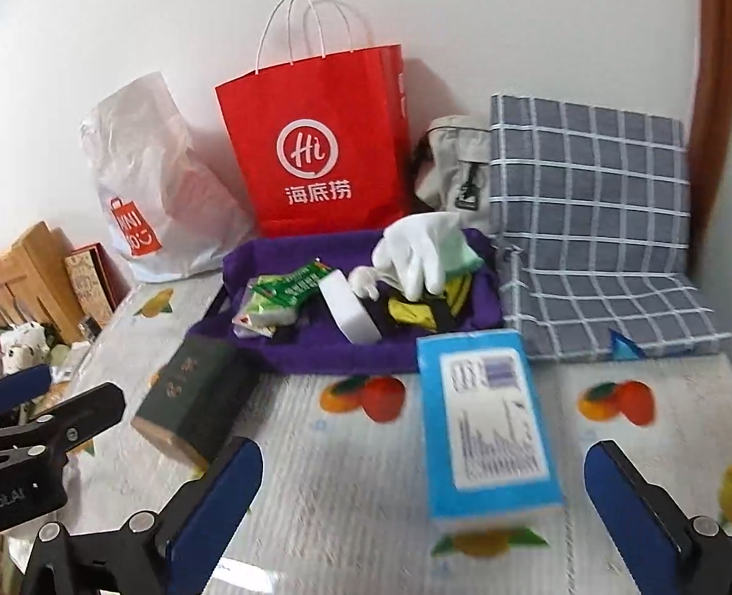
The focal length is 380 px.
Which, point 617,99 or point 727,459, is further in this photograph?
point 617,99

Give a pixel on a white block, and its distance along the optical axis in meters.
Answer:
(347, 306), 0.382 meters

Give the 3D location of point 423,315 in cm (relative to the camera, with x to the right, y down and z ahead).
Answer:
(5.8, 1.8, 38.2)

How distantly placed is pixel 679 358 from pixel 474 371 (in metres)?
0.251

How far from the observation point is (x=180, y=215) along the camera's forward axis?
0.493 meters

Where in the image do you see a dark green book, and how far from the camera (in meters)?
(193, 400), 0.313 meters

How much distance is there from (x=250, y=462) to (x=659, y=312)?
1.377 feet

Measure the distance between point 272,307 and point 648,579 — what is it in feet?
1.350

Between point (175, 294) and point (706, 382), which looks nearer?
point (706, 382)

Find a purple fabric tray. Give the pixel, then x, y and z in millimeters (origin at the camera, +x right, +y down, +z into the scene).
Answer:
(316,354), at (-48, 54, 368)

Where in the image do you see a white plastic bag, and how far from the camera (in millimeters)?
(149, 176), 446 millimeters

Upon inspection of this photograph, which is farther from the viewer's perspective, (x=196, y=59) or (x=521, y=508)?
(x=196, y=59)

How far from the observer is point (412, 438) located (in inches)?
12.49

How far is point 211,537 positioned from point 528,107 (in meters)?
0.465

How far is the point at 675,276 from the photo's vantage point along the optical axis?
1.226ft

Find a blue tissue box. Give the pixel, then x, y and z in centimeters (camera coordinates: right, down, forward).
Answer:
[487, 426], at (8.4, 9.0, 24.9)

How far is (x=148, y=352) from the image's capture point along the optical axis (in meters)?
0.474

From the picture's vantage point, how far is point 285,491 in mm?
298

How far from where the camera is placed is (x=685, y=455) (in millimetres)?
231

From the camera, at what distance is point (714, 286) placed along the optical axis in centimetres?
44.4

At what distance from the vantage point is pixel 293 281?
452 mm

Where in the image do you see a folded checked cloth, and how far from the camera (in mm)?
(596, 233), 392 mm

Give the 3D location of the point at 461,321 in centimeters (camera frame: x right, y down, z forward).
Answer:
(9.7, 2.4, 38.4)
